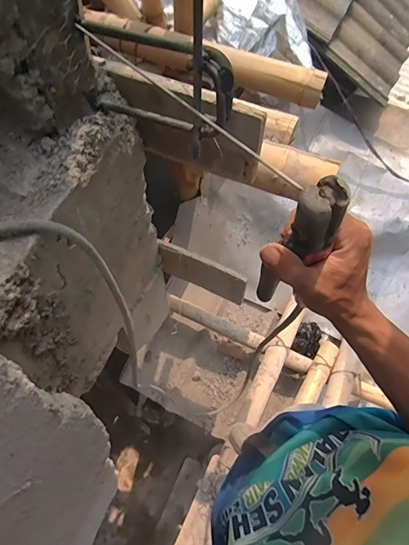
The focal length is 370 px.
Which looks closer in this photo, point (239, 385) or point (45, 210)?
point (45, 210)

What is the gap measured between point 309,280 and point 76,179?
0.878 ft

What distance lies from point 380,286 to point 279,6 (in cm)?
116.7

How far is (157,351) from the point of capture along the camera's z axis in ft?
5.892

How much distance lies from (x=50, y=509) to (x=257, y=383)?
120.5 centimetres

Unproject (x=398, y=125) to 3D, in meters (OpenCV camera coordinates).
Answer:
(0.855, -0.647, 1.611)

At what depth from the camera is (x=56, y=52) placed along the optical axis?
33.8cm

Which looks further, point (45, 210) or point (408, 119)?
point (408, 119)

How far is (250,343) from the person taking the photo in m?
1.615

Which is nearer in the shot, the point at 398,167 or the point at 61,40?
the point at 61,40

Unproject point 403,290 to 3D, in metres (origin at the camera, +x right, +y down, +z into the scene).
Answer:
(0.865, 0.080, 1.588)

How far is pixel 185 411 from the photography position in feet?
5.685

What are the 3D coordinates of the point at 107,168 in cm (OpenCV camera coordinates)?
(-11.8, -12.5, 44.2)

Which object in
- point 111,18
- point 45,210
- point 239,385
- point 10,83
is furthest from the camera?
point 239,385

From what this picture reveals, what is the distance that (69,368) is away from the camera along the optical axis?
21.44 inches

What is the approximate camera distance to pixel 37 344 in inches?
16.91

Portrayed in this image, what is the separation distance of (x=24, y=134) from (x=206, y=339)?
59.45 inches

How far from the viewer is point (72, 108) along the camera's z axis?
0.388 metres

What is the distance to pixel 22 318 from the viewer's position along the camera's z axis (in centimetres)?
37.7

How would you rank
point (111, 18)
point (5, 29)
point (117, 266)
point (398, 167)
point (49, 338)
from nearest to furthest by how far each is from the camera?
point (5, 29)
point (49, 338)
point (117, 266)
point (111, 18)
point (398, 167)

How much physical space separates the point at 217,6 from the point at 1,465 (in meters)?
1.487

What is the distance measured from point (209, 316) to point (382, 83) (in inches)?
47.18

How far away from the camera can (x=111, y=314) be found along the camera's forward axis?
0.610m
